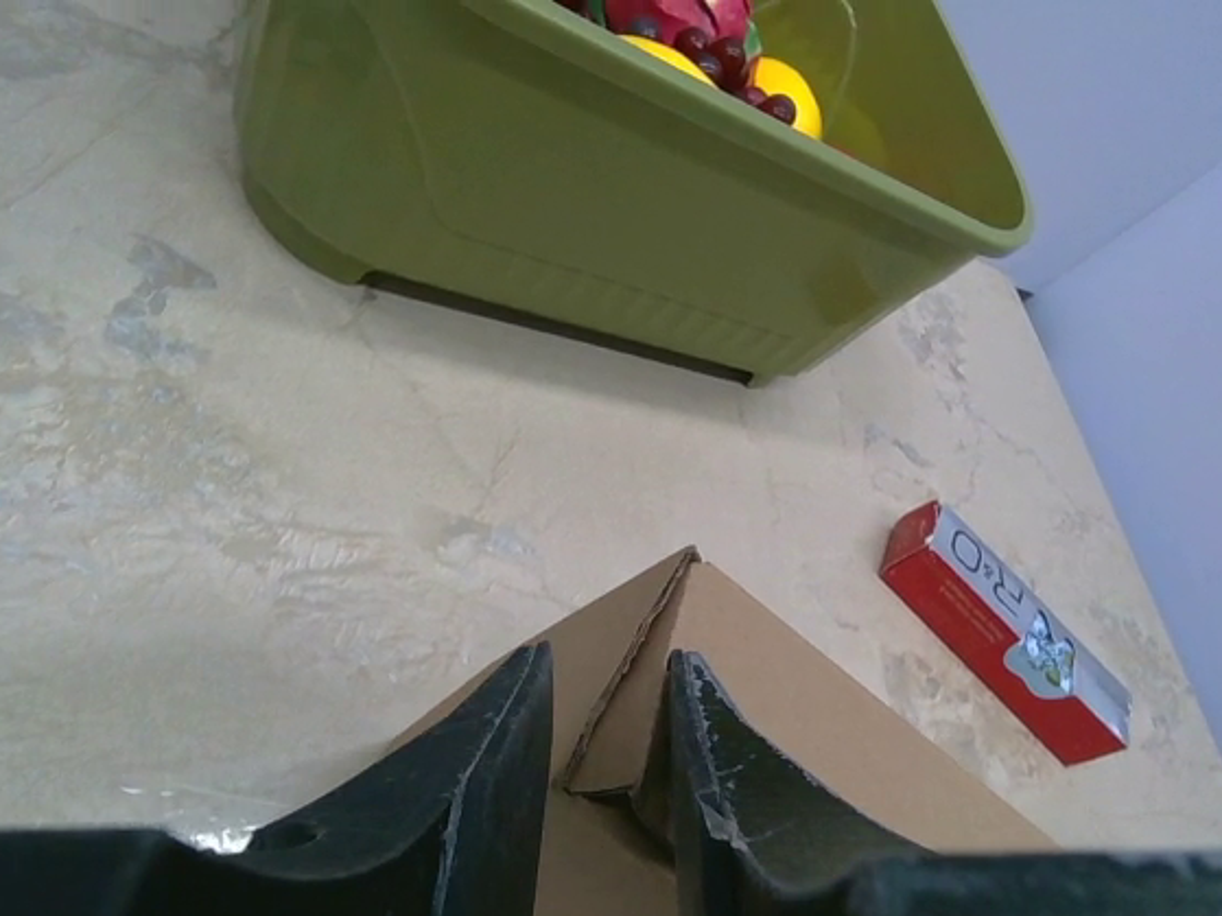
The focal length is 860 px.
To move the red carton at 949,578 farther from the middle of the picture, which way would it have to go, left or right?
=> right
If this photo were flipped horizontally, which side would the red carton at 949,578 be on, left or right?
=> left
